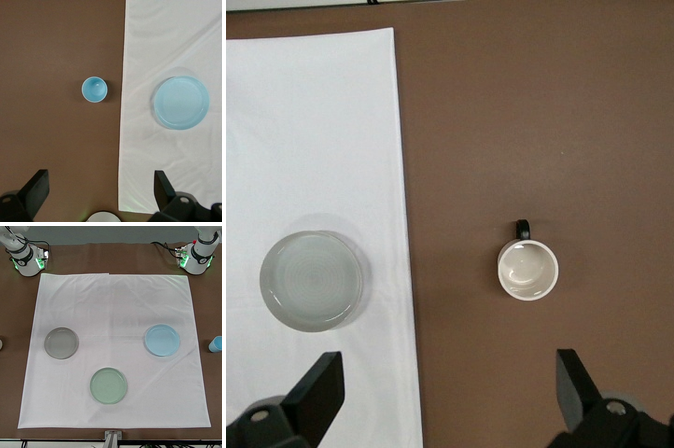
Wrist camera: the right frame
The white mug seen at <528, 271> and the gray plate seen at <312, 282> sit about 15in from each other.
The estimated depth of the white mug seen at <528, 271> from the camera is 25in.
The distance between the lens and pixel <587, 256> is 25in.
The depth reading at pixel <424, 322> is 26in.
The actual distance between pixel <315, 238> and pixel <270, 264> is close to 4in.
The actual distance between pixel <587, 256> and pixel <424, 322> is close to 13in.
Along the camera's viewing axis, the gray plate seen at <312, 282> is 26in out.
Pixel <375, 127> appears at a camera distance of 26in.
